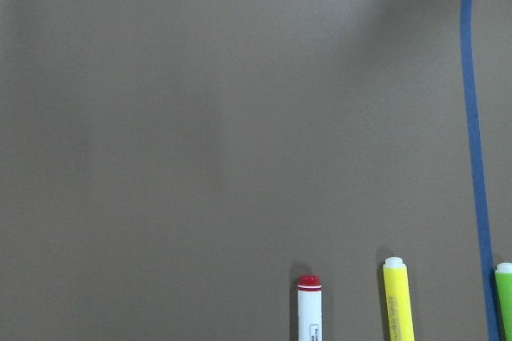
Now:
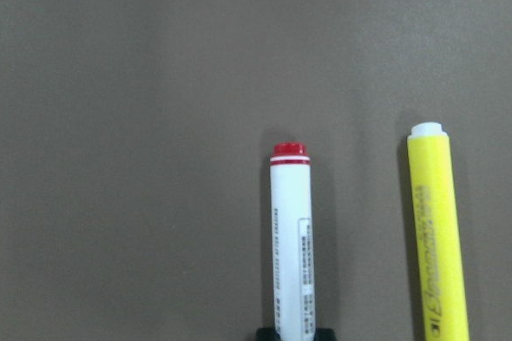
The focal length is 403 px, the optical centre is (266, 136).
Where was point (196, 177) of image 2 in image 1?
[252, 295]
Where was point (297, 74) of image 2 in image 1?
[313, 223]
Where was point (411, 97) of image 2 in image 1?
[383, 236]
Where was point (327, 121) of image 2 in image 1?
[332, 254]
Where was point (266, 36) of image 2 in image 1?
[293, 197]
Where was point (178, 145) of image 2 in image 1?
[239, 274]
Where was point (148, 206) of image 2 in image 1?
[222, 316]
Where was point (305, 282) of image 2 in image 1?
out of view
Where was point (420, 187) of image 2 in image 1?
[391, 297]
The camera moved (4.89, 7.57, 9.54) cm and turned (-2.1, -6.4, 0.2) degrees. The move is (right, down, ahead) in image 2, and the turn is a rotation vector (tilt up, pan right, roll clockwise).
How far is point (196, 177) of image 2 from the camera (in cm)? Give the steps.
Match in image 1: (252, 295)
Lens distortion: small
With the camera's turn undone = (252, 295) rotated by (2.1, 6.4, -0.2) degrees = (297, 278)
Disparity in x = 297 - 196 = 101 px
Pixels from centre = 297 - 266 = 31 px
Depth = (focal length × move right - pixels from centre × move ahead) / disparity = (403 × 4.89 - 31 × 9.54) / 101 = (1970.67 - 295.74) / 101 = 1674.93 / 101 = 16.6 cm
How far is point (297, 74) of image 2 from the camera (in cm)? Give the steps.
Match in image 1: (313, 223)
Lens distortion: small
With the camera's turn undone = (313, 223) rotated by (2.1, 6.4, -0.2) degrees = (359, 209)
Disparity in y = 209 - 74 = 135 px
Pixels from centre = 209 - 136 = 73 px
Depth = (focal length × move down - pixels from centre × move ahead) / disparity = (403 × 7.57 - 73 × 9.54) / 135 = (3050.71 - 696.42) / 135 = 2354.29 / 135 = 17.4 cm
